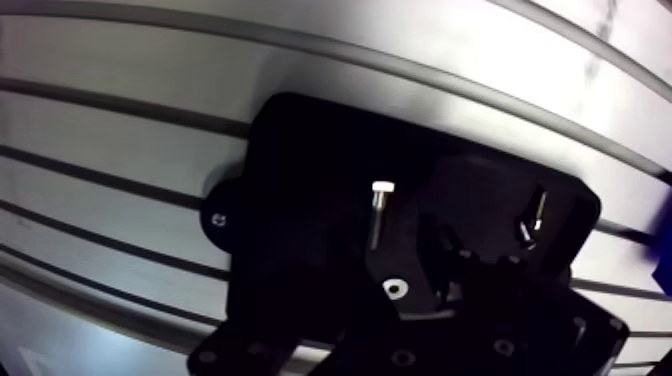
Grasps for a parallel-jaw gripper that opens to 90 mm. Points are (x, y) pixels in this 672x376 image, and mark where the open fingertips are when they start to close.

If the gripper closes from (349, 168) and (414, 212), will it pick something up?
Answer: No

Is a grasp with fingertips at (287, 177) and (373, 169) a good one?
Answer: No

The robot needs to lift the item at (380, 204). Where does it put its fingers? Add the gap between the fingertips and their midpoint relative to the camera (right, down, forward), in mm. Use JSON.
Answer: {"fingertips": [[382, 161], [383, 213]], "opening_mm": 30, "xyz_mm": [31, -2, 192]}

